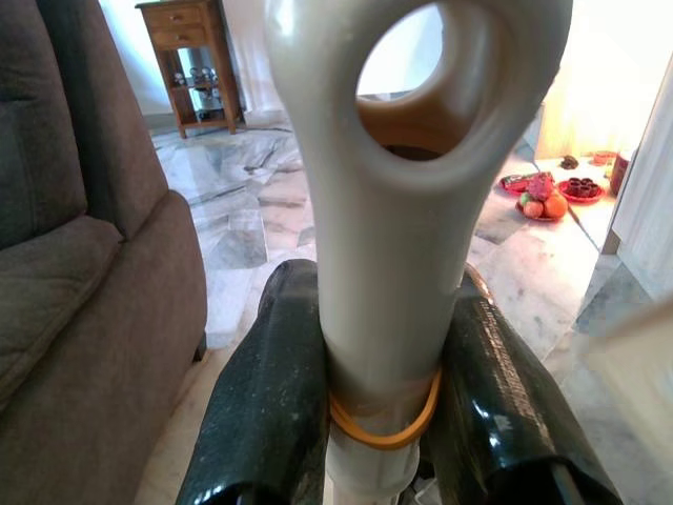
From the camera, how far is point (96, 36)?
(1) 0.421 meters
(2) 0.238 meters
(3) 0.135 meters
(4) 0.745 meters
(4)
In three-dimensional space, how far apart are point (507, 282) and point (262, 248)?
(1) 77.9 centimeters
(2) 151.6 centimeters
(1)
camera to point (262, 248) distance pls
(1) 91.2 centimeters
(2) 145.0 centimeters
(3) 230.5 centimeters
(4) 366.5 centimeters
(2)
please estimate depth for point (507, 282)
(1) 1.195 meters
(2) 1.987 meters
(1)
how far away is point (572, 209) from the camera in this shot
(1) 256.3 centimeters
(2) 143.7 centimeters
(2)
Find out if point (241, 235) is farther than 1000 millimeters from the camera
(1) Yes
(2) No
(1)
